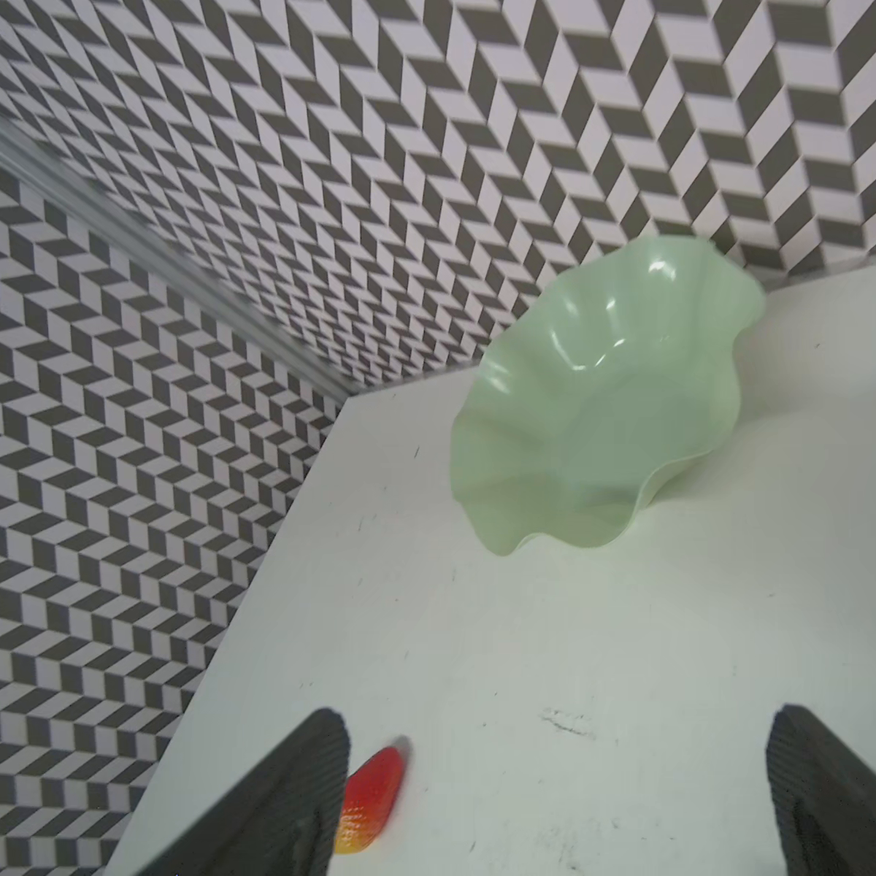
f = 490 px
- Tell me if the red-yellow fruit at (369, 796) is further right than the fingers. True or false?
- False
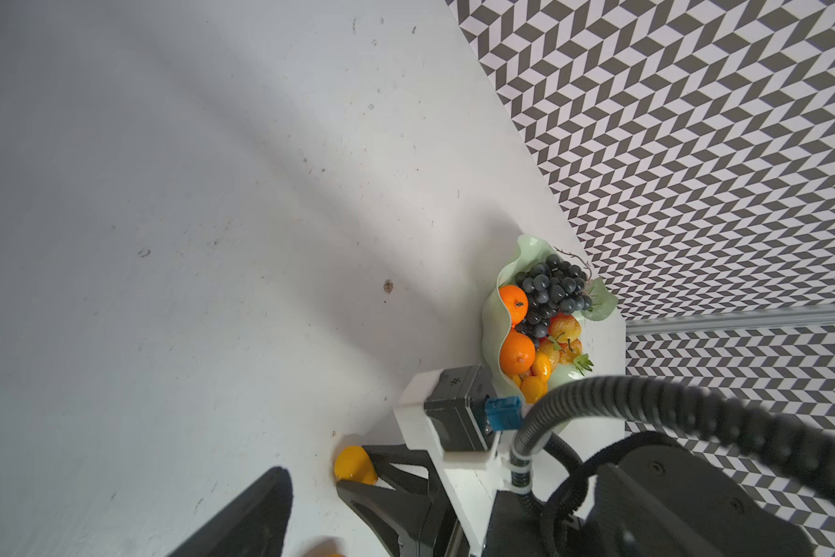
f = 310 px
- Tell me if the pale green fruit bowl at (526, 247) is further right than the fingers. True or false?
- True
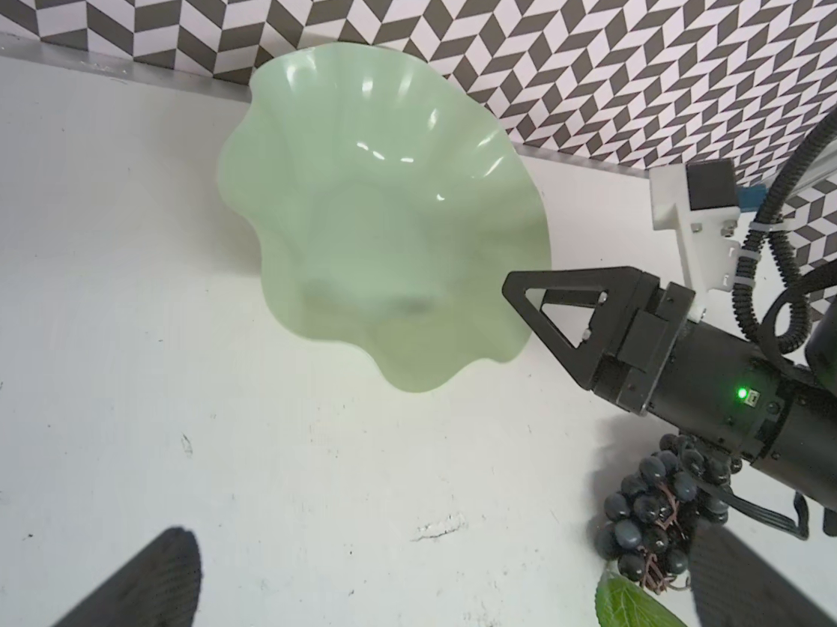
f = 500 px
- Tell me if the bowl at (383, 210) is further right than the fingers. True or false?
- False
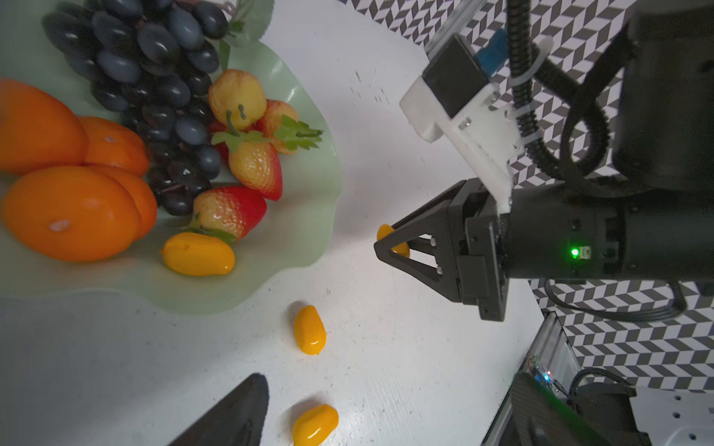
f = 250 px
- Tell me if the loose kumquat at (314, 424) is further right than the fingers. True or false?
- False
